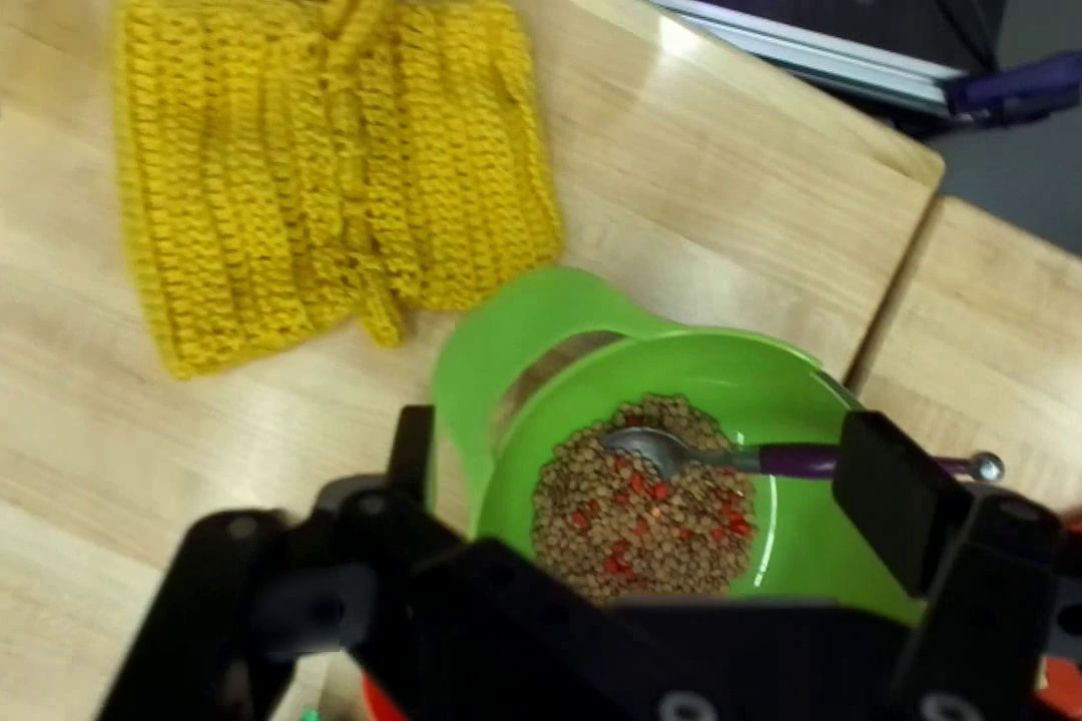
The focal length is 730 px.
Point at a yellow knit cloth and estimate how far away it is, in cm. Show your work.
Location: (333, 166)
Edges: (121, 194), (539, 128)
Apparent size = √((539 - 121)² + (194 - 128)²) = 423 px
Actual size ≈ 18.6 cm
Distance from the camera = focal length · actual size / apparent size = 730 · 18.6 / 423 = 32.1 cm
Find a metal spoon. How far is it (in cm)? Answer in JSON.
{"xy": [773, 459], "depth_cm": 31.4}
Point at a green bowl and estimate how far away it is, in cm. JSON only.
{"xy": [747, 379], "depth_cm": 33.7}
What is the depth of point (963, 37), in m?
0.582
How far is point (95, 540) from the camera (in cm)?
35.5
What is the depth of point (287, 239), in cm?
32.0
